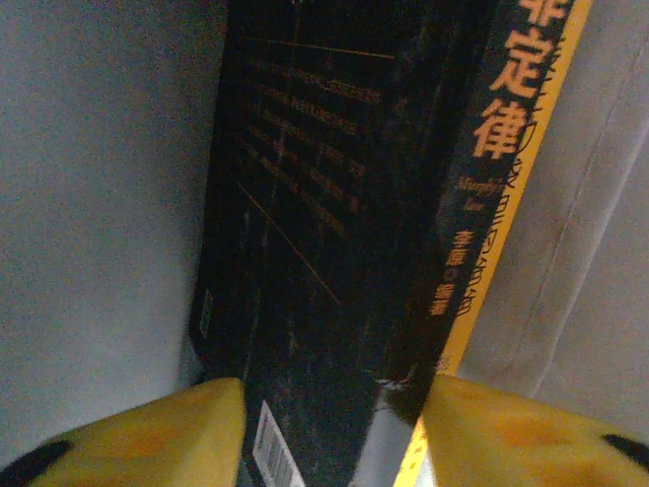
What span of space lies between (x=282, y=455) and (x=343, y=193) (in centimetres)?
8.7

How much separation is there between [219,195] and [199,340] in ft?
0.239

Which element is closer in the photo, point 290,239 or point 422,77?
point 422,77

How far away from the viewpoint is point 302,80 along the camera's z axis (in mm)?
108

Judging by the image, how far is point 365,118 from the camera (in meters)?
0.084

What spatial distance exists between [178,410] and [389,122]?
0.068 m

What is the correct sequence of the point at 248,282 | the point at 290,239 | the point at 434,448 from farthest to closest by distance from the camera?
the point at 248,282
the point at 290,239
the point at 434,448

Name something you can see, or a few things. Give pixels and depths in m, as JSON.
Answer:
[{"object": "black book", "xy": [336, 202], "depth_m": 0.094}]

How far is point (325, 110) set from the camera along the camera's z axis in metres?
0.098

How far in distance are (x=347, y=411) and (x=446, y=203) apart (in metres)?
0.056

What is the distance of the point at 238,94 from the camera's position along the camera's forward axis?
0.483 ft

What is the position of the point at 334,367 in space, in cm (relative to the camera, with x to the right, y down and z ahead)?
(0.2, 3.1, 9.8)

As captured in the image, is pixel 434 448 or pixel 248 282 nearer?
pixel 434 448

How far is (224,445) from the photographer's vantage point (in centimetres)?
7.9

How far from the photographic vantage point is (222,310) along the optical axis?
16.3 cm

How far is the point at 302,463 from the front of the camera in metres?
0.115

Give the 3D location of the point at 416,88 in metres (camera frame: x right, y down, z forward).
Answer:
(0.016, -0.028, 0.072)

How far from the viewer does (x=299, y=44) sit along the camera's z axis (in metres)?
0.108
